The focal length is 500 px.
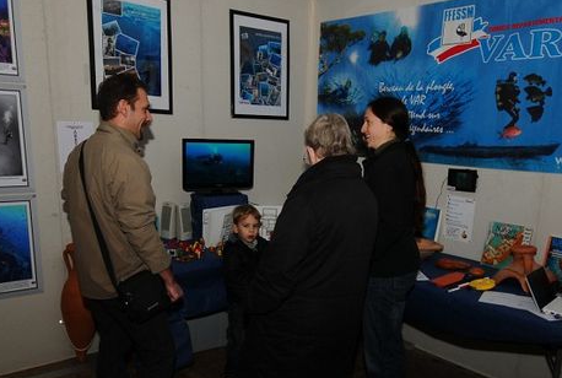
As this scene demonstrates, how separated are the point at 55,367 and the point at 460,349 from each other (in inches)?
114

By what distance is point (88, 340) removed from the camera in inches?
137

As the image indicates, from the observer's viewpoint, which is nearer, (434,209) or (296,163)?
(434,209)

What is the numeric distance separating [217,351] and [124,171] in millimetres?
2058

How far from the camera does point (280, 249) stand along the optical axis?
6.09 feet

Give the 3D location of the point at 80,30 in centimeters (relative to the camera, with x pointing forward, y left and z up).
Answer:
(345, 130, 101)

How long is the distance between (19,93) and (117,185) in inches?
58.2

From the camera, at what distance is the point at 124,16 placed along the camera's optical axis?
11.9ft

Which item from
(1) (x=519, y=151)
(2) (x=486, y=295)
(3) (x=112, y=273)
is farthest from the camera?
(1) (x=519, y=151)

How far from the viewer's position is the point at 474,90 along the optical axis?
3.49m

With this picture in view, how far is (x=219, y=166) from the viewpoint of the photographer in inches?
161

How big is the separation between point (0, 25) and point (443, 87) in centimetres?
289

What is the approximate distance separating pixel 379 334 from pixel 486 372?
1.40 m

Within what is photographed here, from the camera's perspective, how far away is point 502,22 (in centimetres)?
334

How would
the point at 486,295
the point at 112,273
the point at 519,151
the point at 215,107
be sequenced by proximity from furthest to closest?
the point at 215,107, the point at 519,151, the point at 486,295, the point at 112,273

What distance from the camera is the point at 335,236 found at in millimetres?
1858

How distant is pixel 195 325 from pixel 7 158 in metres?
1.67

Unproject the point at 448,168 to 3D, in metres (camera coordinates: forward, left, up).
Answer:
(3.68, -1.23, 0.13)

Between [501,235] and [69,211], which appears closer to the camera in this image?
[69,211]

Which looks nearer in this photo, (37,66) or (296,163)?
(37,66)

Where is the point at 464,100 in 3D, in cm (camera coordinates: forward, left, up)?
(355, -128, 60)

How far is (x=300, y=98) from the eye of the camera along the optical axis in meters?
4.66

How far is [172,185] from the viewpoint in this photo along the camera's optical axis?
393cm
